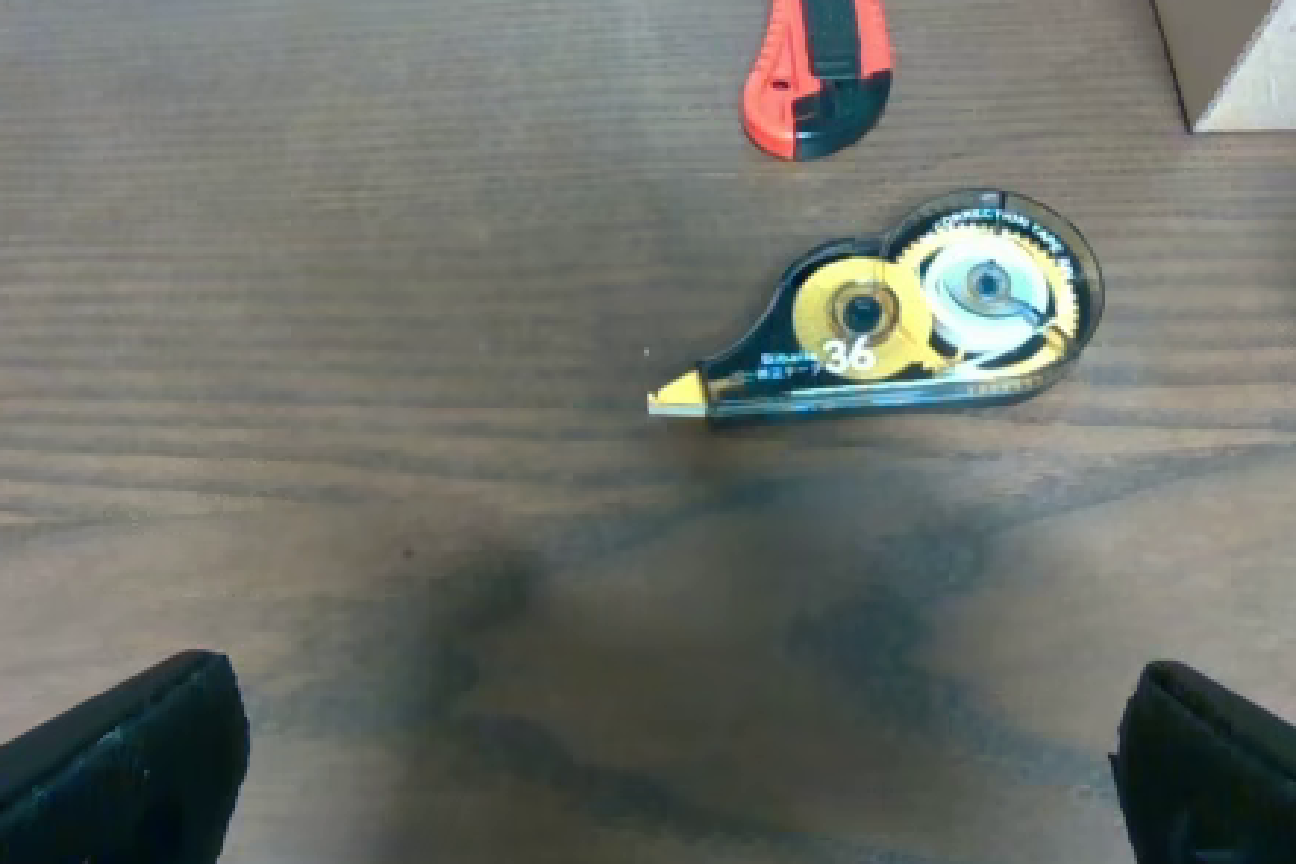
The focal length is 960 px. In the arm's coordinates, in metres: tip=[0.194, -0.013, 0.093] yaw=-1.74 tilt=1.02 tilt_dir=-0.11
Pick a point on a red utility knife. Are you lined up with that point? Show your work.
Red utility knife: at (821, 74)
Going straight down, the gripper lands at: (715, 831)
Gap right in the image ~ 0.031 m
Gap up in the image ~ 0.175 m
Image right, in the arm's axes = (cos(yaw), sin(yaw)) = (cos(-1.74), sin(-1.74)) = (-0.168, -0.986)
Image up, in the arm's axes = (-sin(yaw), cos(yaw)) = (0.986, -0.168)
Move = gap right * image right + gap up * image up = 0.031 * (-0.168, -0.986) + 0.175 * (0.986, -0.168) = (0.167, -0.060) m
Goal = tip + move = (0.194, -0.013) + (0.167, -0.060) = (0.361, -0.073) m
Distance to move = sqrt(0.167**2 + (-0.060)**2) = 0.177 m
Lined up (within 0.02 m)? 0.177 >= 0.02, so no
